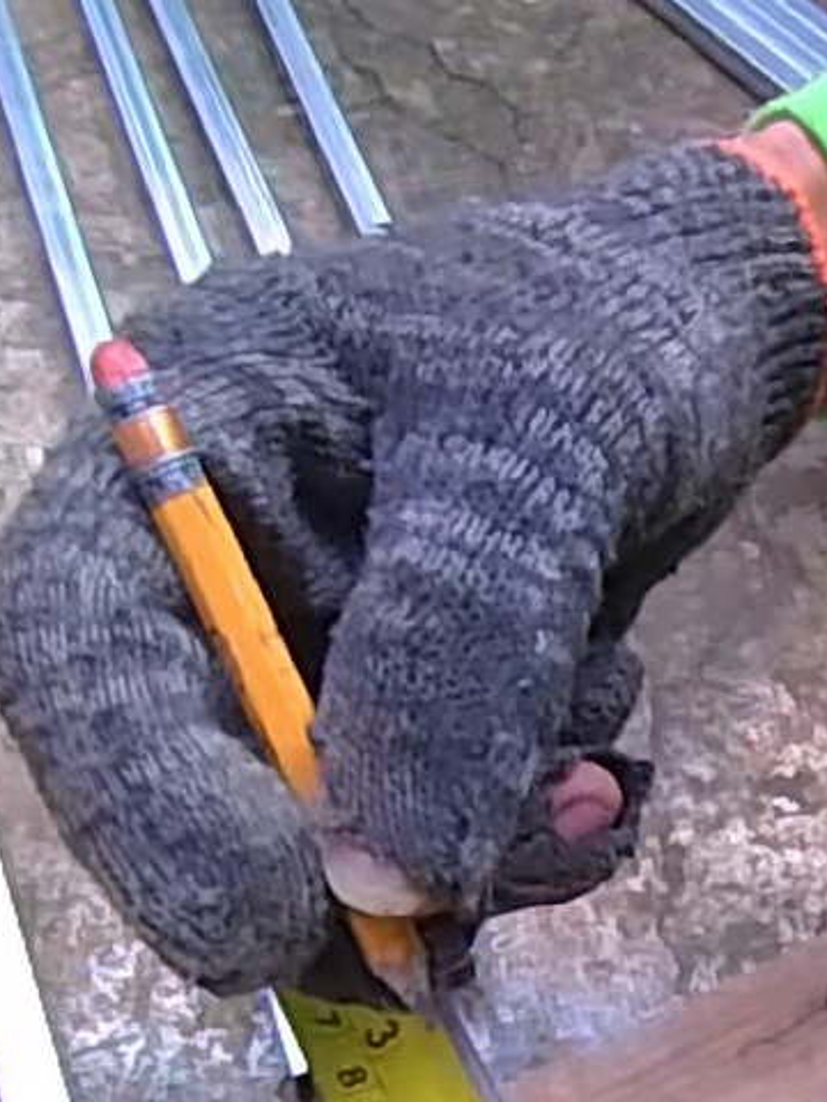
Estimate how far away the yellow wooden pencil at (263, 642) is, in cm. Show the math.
Opposite edges: (104, 343), (421, 1005)
Actual size parallel to the image plane ≈ 8.7 cm
Size in the image = √((421 - 104)² + (1005 - 343)²) = 734 px
Focal length ≈ 1500 px
Depth = focal length · actual size / size in the image = 1500 · 8.7 / 734 = 17.8 cm
